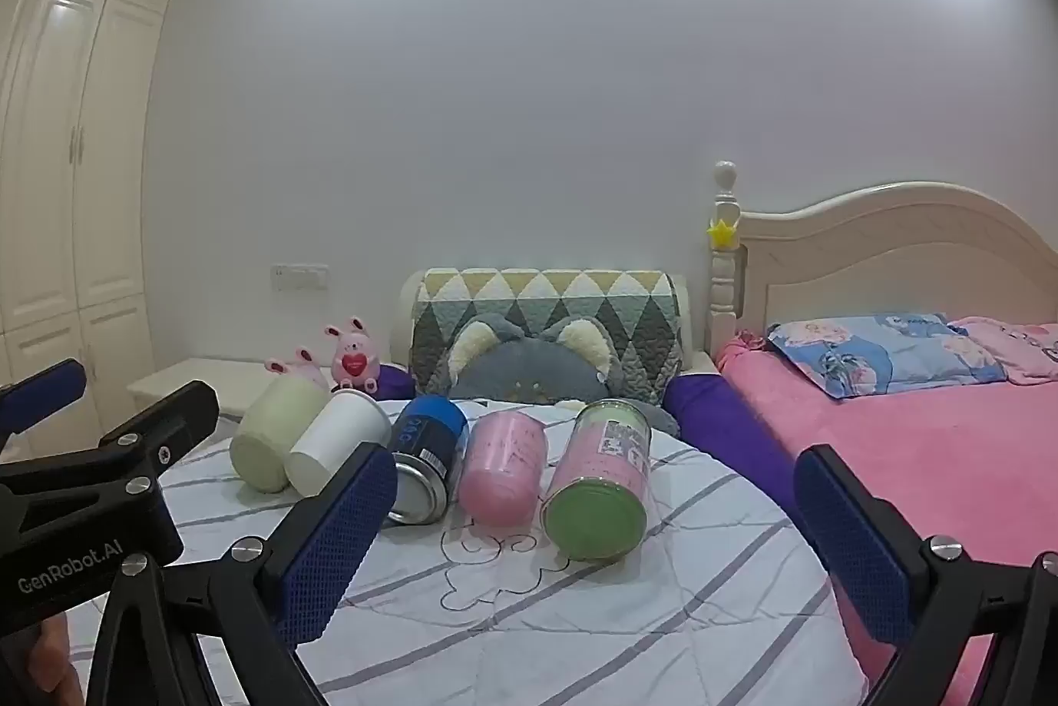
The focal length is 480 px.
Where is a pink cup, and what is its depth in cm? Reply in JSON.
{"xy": [506, 455], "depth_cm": 31.2}
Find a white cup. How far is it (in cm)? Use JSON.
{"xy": [352, 420], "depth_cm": 34.3}
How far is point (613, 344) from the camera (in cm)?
107.4
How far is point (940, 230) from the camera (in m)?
1.208
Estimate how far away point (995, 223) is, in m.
1.190
